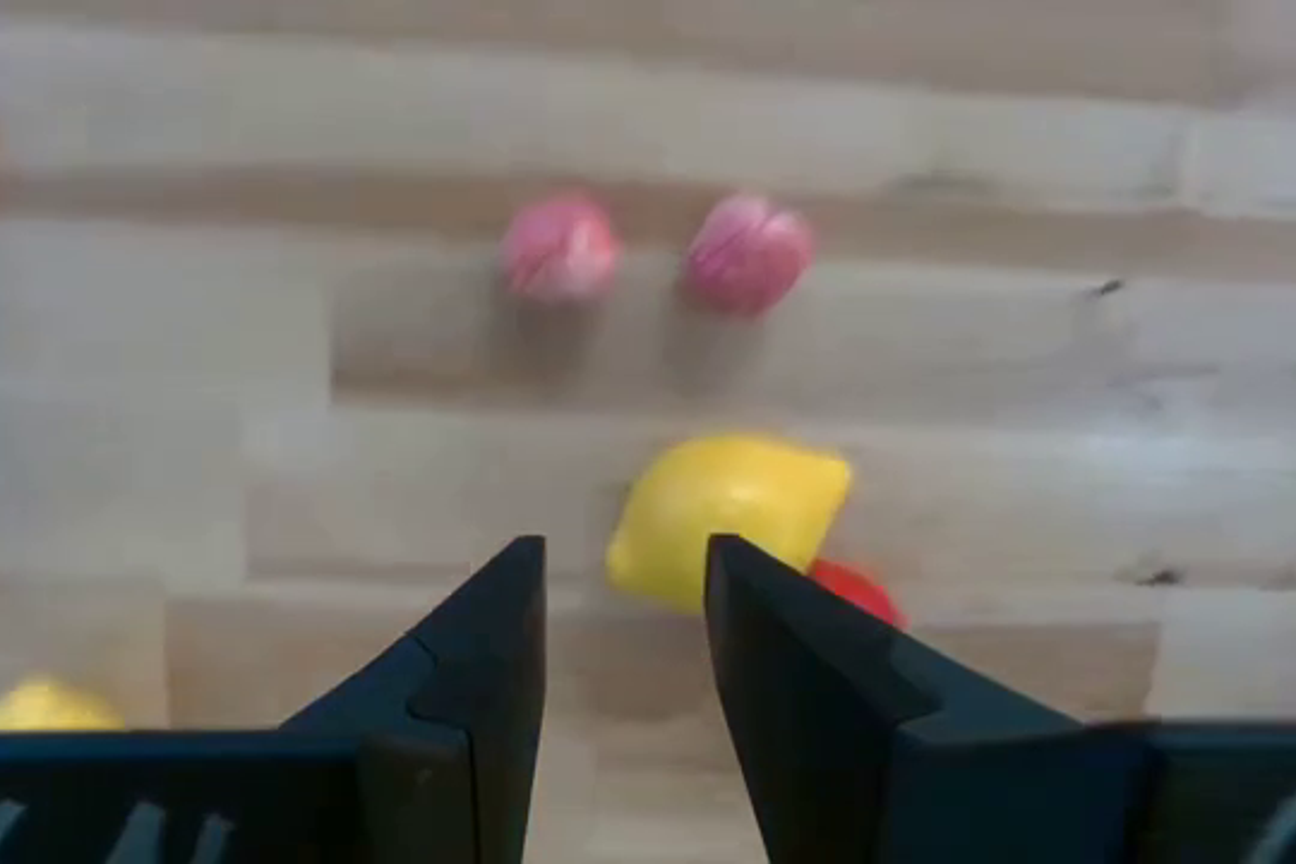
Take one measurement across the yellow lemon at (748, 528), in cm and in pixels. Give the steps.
Actual size ≈ 4.6 cm
Edge pixels: (632, 488), (818, 553)
Size in pixels = sqrt((818 - 632)^2 + (553 - 488)^2) = 197 px
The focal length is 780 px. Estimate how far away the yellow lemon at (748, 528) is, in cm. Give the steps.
Depth = focal length * actual size / size in pixels = 780 * 4.6 / 197 = 18.2 cm
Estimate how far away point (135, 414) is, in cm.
20.0
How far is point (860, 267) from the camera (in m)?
0.210
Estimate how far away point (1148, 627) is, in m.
0.235
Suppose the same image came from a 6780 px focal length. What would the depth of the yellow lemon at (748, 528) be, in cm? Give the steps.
Depth = focal length * actual size / size in pixels = 6780 * 4.6 / 197 = 158.3 cm
